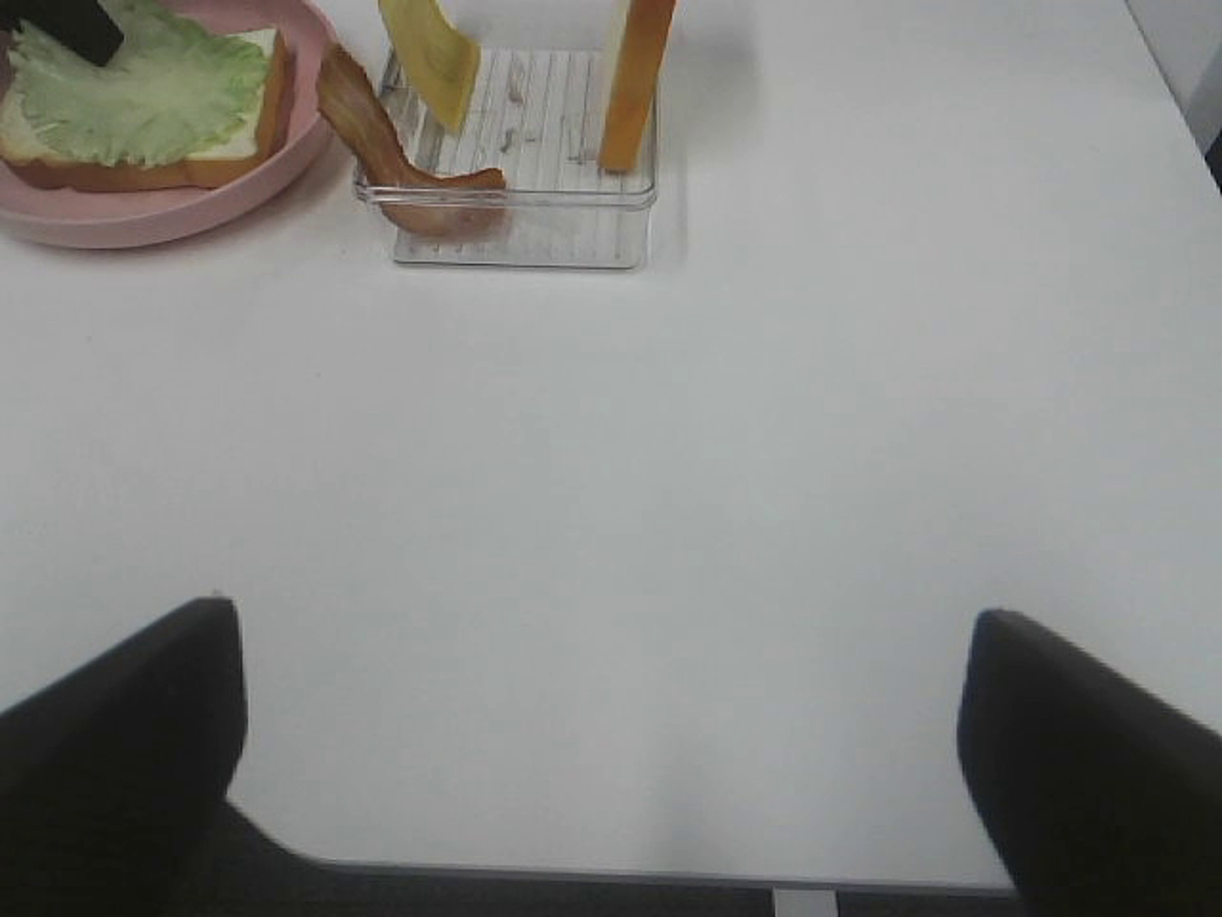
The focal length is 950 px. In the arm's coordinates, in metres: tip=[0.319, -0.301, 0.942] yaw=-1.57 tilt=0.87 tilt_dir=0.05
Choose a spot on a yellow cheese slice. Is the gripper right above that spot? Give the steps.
Yellow cheese slice: pixel (440, 58)
Where the gripper would land: (633, 844)
Gap right in the picture ≈ -0.093 m
Gap up in the picture ≈ 0.377 m
Picture right, in the arm's axes = (cos(yaw), sin(yaw)) = (cos(-1.57), sin(-1.57)) = (0.001, -1.000)
Picture up, in the arm's axes = (-sin(yaw), cos(yaw)) = (1.000, 0.001)
Move = gap right × picture right + gap up × picture up = -0.093 × (0.001, -1.000) + 0.377 × (1.000, 0.001) = (0.377, 0.093) m
Target = tip + move = (0.319, -0.301) + (0.377, 0.093) = (0.696, -0.208) m
Distance to move = √(0.377² + 0.093²) = 0.388 m
Lined up (within 0.02 m)? 0.388 ≥ 0.02, so no
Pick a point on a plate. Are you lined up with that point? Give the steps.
Plate: pixel (65, 218)
Where the gripper would land: (633, 844)
Gap right in the picture ≈ -0.248 m
Gap up in the picture ≈ 0.261 m
Picture right, in the arm's axes = (cos(yaw), sin(yaw)) = (cos(-1.57), sin(-1.57)) = (0.001, -1.000)
Picture up, in the arm's axes = (-sin(yaw), cos(yaw)) = (1.000, 0.001)
Move = gap right × picture right + gap up × picture up = -0.248 × (0.001, -1.000) + 0.261 × (1.000, 0.001) = (0.261, 0.248) m
Target = tip + move = (0.319, -0.301) + (0.261, 0.248) = (0.580, -0.053) m
Distance to move = √(0.261² + 0.248²) = 0.360 m
Lined up (within 0.02 m)? 0.360 ≥ 0.02, so no
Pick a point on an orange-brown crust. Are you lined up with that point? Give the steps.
Orange-brown crust: pixel (193, 172)
Where the gripper would land: (633, 844)
Gap right in the picture ≈ -0.206 m
Gap up in the picture ≈ 0.302 m
Picture right, in the arm's axes = (cos(yaw), sin(yaw)) = (cos(-1.57), sin(-1.57)) = (0.001, -1.000)
Picture up, in the arm's axes = (-sin(yaw), cos(yaw)) = (1.000, 0.001)
Move = gap right × picture right + gap up × picture up = -0.206 × (0.001, -1.000) + 0.302 × (1.000, 0.001) = (0.302, 0.206) m
Target = tip + move = (0.319, -0.301) + (0.302, 0.206) = (0.621, -0.095) m
Distance to move = √(0.302² + 0.206²) = 0.366 m
Lined up (within 0.02 m)? 0.366 ≥ 0.02, so no
